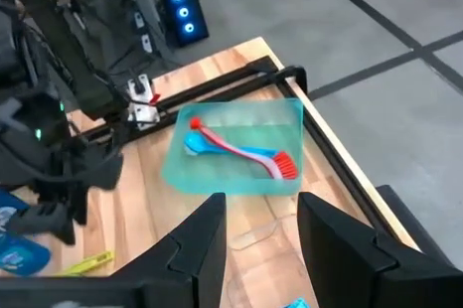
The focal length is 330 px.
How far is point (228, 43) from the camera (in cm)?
228.5
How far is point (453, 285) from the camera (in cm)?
4.3
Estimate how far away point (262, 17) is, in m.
2.399
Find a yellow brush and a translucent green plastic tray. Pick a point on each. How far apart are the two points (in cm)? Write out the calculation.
Yellow brush: at (94, 261), depth ≈ 57.2 cm
Translucent green plastic tray: at (260, 123), depth ≈ 68.5 cm
Difference across the image ≈ 39.6 cm
Depth difference = 68.5 − 57.2 = 11.3 cm
Straight-line distance = √(difference across the image² + depth difference²) = √(39.6² + 11.3²) = 41.2 cm
